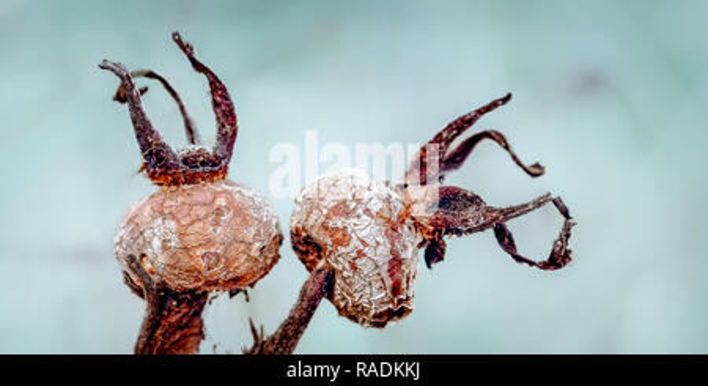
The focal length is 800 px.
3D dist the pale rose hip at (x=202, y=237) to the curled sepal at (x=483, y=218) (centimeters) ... 2.7
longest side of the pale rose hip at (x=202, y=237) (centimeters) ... 1.6
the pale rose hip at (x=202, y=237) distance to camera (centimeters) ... 7.4
